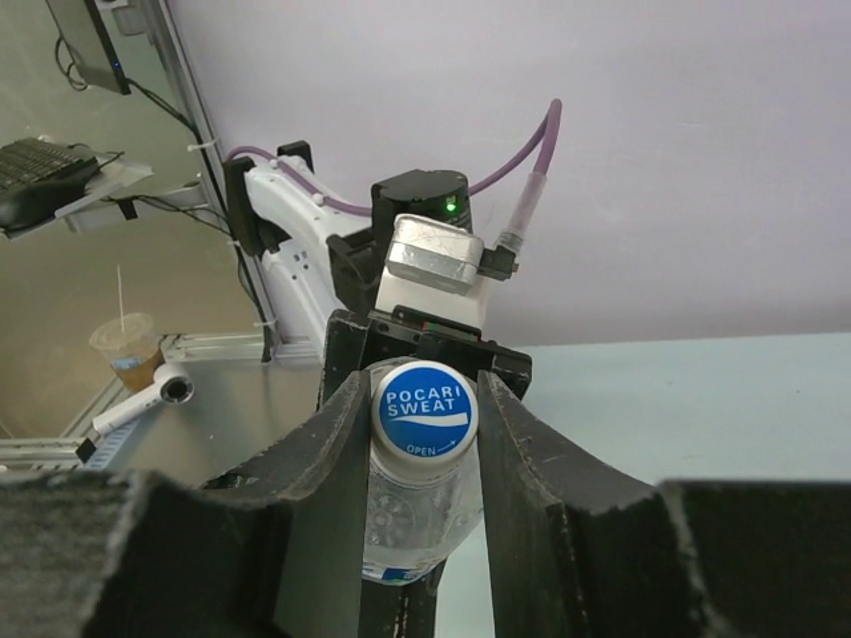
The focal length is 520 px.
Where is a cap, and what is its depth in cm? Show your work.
Position in the image: (423, 402)
Edges: (423, 360), (427, 480)
Apparent span = sqrt((427 - 423)**2 + (480 - 360)**2) = 120 px
True span ~ 3.5 cm
Depth = focal length * true span / apparent span = 520 * 3.5 / 120 = 15.2 cm
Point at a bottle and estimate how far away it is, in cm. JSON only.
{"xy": [423, 499], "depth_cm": 16.5}
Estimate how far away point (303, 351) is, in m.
0.95
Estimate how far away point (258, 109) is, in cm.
75.4
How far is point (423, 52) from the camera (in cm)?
69.6
